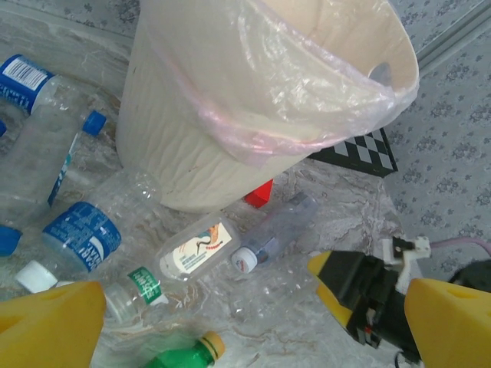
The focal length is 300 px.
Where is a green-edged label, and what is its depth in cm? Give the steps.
Location: (149, 287)
Edges: (137, 269), (156, 298)
Size in pixels = sqrt((156 - 137)^2 + (298 - 269)^2) = 35 px
True size: about 3.8 cm
Distance = focal length * true size / size in pixels = 300 * 3.8 / 35 = 32.6 cm
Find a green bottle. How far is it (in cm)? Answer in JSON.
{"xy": [209, 348], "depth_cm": 32.1}
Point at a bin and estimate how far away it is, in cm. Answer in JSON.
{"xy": [241, 87], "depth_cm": 20.2}
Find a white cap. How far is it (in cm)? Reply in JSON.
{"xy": [244, 260], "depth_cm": 39.5}
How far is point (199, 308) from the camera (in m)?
0.38
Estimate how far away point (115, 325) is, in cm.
32.4
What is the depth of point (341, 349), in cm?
46.5
